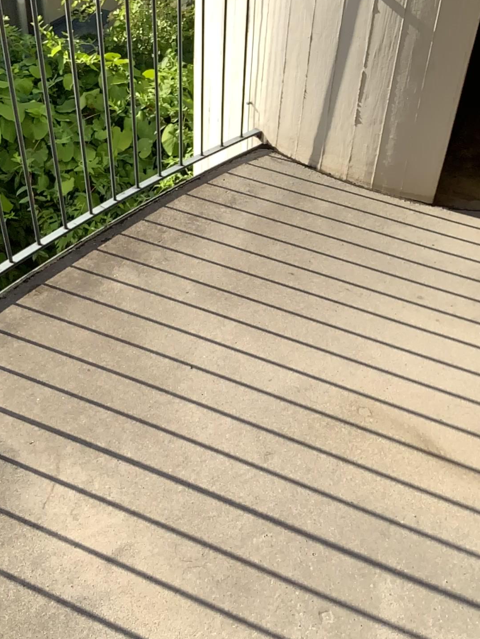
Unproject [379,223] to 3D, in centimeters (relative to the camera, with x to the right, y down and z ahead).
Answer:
(55, -38, 278)

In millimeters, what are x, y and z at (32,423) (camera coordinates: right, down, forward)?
(-541, 271, 1886)

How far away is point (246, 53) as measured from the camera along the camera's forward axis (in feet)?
10.3

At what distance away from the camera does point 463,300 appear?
7.98 feet

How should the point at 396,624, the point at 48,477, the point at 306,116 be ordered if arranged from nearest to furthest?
the point at 396,624 < the point at 48,477 < the point at 306,116

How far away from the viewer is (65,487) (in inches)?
68.8

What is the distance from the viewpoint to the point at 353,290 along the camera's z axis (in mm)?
2434

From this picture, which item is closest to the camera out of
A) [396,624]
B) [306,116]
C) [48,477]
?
[396,624]

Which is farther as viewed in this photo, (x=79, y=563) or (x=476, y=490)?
(x=476, y=490)

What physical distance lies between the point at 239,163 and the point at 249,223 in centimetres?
49

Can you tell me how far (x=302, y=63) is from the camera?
289 cm

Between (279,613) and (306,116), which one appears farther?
(306,116)

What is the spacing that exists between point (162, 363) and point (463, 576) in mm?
991

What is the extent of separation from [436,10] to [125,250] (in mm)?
1392

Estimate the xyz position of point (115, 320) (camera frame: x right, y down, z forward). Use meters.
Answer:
(-0.39, 0.00, 2.24)

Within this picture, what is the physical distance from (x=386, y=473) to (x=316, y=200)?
1379 millimetres

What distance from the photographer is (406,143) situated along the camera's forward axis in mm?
2817

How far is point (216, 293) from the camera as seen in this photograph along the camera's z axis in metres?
2.38

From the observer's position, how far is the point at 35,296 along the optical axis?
7.58 feet

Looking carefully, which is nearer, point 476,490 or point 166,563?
point 166,563

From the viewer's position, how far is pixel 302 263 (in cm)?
254

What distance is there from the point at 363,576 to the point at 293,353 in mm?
746

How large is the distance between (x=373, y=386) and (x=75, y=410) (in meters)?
0.84
